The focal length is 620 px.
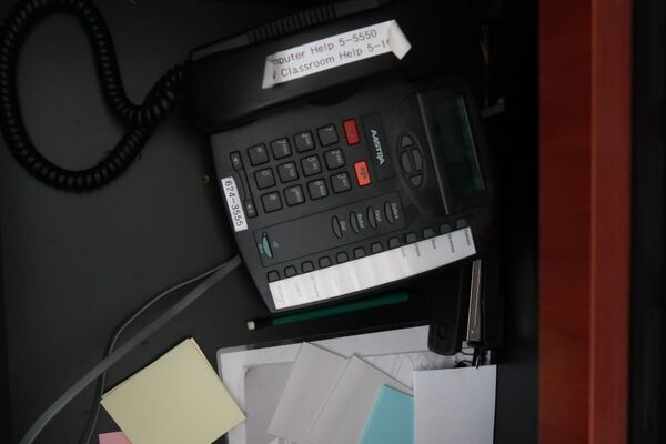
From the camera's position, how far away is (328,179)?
58 cm

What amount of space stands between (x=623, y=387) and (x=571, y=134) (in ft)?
0.64

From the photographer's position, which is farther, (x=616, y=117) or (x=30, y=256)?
(x=30, y=256)

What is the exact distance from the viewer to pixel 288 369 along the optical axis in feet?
2.17

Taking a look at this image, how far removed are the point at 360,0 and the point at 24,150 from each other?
1.12 feet

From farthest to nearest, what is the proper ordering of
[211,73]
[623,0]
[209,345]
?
[209,345] → [211,73] → [623,0]

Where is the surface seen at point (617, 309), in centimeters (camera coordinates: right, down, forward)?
(21, 7, 47)

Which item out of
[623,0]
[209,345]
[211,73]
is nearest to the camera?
[623,0]

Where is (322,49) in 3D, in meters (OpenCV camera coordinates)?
(-0.01, -0.15, 0.54)

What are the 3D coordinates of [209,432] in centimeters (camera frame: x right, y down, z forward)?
(-13, 22, 64)

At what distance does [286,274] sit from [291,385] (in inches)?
5.5

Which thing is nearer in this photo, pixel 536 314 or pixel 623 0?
pixel 623 0

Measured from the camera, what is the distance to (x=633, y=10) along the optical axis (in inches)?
18.1

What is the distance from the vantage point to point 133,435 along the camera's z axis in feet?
2.05

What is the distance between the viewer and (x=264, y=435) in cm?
66

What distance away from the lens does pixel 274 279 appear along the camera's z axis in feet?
1.95

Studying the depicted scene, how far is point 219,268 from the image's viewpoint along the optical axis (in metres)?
0.63

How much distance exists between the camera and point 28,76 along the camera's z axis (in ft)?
1.96

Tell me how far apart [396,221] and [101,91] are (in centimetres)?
32

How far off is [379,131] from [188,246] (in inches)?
8.9

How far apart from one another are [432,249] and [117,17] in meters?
0.38

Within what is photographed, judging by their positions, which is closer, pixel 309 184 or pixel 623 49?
pixel 623 49

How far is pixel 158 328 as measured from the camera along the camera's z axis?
0.62 meters
